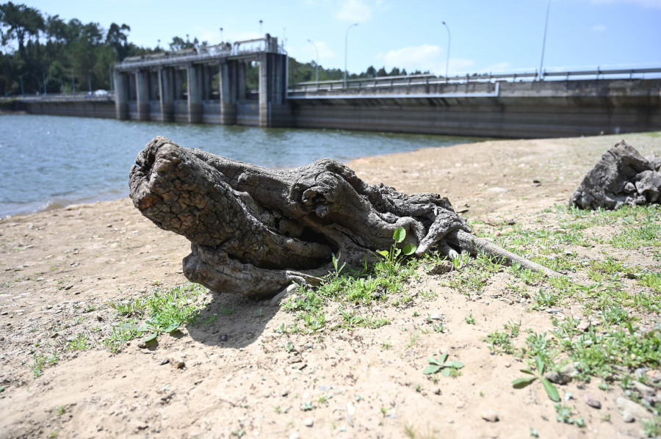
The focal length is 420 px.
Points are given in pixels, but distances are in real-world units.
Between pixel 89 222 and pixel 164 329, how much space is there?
21.7 feet

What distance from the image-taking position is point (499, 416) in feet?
8.16

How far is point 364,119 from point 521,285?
43.0 meters

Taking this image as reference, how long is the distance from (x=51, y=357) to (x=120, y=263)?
9.91ft

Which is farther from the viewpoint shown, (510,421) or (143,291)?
(143,291)

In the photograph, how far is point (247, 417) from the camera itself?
275 cm

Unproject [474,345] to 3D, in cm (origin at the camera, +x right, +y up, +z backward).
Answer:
(107, -93, -313)

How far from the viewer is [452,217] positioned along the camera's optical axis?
5.02 meters

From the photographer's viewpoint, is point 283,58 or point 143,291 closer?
point 143,291

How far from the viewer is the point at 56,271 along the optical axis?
6.23m

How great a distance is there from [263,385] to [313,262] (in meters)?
1.94

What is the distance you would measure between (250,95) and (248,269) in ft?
178

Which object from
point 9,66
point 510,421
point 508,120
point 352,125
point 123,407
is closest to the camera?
point 510,421

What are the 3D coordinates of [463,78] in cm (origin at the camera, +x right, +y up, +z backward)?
(1156, 1226, -3659)

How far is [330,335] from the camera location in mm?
3557

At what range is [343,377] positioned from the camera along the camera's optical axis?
3018 mm

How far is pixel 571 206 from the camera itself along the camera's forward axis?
23.1 ft

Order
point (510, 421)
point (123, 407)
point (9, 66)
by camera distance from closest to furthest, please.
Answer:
point (510, 421) < point (123, 407) < point (9, 66)

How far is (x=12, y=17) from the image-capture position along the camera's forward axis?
30828mm

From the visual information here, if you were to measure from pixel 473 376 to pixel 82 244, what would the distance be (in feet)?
23.9

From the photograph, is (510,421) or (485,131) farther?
(485,131)

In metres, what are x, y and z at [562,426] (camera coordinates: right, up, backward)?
(1.30, -1.16, -2.37)

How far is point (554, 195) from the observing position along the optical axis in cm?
866
